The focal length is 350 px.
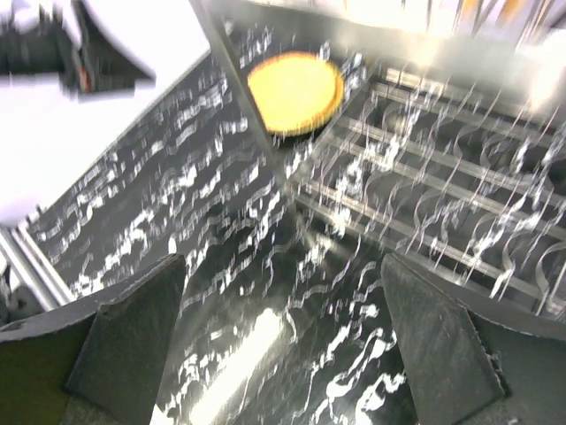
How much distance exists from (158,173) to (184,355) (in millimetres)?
355

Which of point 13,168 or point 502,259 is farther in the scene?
point 13,168

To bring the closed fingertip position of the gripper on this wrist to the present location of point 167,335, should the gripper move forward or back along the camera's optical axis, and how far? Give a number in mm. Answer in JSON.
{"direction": "back", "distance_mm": 21}

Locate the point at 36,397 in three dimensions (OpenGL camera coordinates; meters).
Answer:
(-0.046, -0.034, -0.063)

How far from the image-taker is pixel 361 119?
0.616m

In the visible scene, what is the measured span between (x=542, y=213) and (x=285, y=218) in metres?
0.364

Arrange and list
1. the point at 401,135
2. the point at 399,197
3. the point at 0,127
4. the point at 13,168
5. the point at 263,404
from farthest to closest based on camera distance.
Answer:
the point at 13,168 > the point at 0,127 > the point at 401,135 > the point at 399,197 > the point at 263,404

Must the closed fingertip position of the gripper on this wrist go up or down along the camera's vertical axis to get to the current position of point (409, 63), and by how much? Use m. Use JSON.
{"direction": "up", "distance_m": 0.105}

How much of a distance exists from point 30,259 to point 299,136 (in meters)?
0.572

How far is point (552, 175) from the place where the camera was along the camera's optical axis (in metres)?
0.485

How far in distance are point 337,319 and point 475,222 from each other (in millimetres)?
236

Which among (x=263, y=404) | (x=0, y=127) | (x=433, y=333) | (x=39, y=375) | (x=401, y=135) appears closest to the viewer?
(x=39, y=375)

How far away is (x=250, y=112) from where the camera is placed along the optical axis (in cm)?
37.6

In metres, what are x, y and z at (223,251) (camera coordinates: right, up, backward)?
(-0.103, -0.057, -0.566)

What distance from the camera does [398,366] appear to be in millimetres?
429

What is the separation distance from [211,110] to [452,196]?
49.6 cm

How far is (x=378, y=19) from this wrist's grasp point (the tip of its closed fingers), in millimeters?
138

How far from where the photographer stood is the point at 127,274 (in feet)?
1.947

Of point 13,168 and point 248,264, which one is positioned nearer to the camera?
point 248,264

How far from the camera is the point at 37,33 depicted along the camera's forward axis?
0.398m

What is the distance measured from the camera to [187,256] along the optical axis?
1.902 ft

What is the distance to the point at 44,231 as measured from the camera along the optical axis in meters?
0.692

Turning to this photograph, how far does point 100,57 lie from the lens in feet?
1.364

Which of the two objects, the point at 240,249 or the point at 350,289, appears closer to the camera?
the point at 350,289

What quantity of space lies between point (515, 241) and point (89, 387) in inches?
20.40

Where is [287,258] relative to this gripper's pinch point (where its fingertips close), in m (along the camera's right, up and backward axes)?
(0.004, -0.046, -0.382)

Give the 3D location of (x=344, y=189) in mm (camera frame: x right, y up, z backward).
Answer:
(94, 44, -562)
